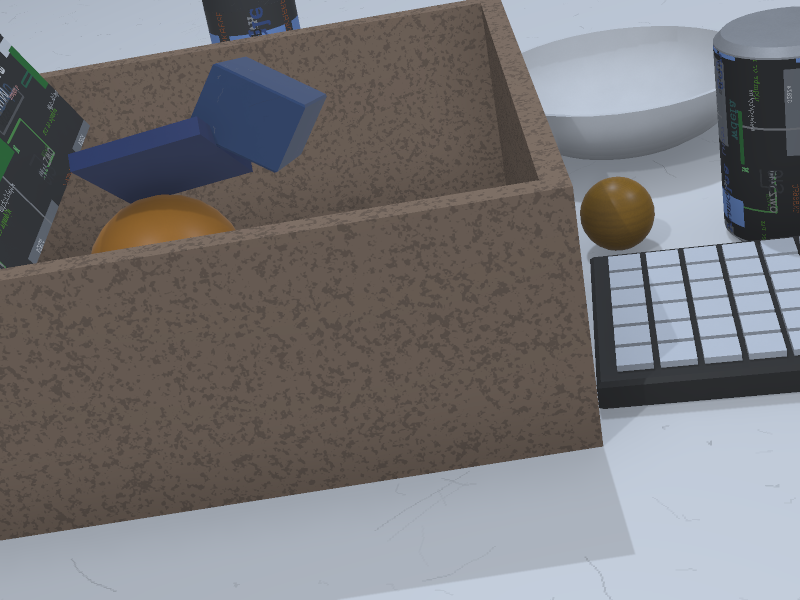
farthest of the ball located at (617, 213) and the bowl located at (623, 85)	the bowl
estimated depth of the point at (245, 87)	65.2 centimeters
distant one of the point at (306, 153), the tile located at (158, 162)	the point at (306, 153)
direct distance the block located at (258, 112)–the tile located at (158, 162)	5.6 centimeters
